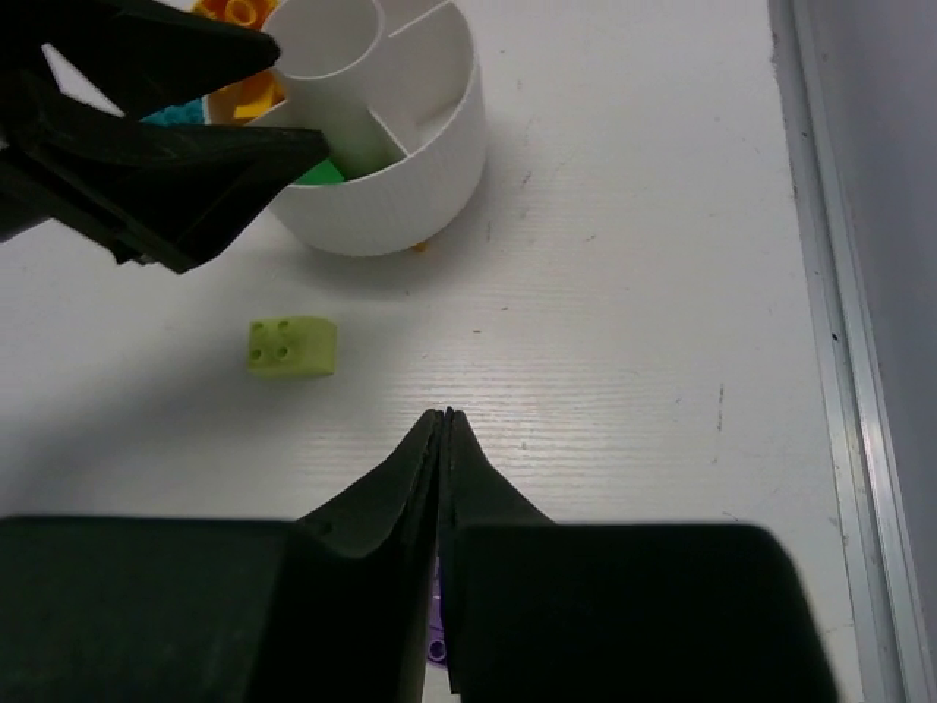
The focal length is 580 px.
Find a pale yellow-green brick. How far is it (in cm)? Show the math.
Location: (293, 349)
Endpoints: (248, 347), (336, 347)
Size in the image = 336 - 248 = 88 px
Actual size ~ 5.1 cm
Distance from the camera = focal length * actual size / size in the image = 580 * 5.1 / 88 = 33.6 cm
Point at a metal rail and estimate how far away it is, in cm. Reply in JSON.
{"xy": [827, 366], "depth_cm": 32.4}
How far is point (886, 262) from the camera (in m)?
0.345
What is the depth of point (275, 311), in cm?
36.5
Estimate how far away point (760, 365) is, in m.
0.317
